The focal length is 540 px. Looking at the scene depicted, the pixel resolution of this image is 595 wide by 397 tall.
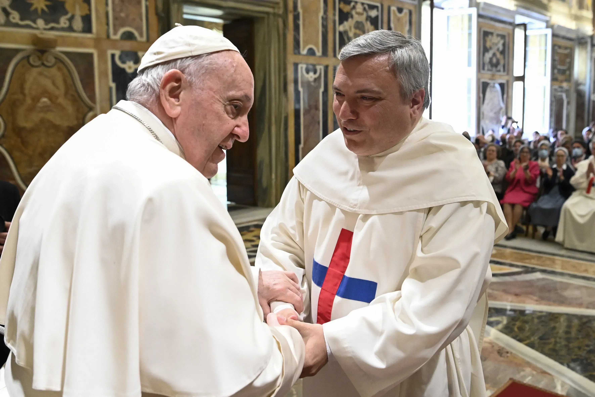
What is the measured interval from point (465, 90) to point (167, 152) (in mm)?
14143

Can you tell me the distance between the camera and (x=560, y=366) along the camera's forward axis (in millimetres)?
3660

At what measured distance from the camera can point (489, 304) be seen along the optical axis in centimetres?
495

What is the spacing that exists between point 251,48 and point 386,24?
10.1 ft

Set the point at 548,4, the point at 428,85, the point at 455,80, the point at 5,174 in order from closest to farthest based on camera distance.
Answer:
the point at 428,85
the point at 5,174
the point at 455,80
the point at 548,4

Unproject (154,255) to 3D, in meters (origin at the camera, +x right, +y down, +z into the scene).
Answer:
(-0.30, 0.12, 1.12)

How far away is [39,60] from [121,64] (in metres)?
1.02

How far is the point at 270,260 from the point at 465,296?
2.44 feet

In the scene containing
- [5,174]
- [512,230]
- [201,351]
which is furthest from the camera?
[512,230]

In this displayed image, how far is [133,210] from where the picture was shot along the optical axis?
1.10 metres

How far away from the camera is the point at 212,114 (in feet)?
4.57

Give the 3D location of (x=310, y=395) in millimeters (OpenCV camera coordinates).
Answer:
(48, 736, 2025)

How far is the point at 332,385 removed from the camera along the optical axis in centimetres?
192

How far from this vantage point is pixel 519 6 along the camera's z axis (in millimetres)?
15312

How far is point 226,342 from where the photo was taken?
1.14 metres

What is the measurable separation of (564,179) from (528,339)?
433 centimetres

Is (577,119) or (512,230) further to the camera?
(577,119)

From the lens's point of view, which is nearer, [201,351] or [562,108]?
[201,351]

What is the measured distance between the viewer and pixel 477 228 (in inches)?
66.2

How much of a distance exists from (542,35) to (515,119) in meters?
3.29

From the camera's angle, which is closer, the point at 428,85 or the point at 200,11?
the point at 428,85

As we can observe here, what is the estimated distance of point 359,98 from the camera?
180 centimetres

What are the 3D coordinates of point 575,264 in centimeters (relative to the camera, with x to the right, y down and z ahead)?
(323, 76, 629)
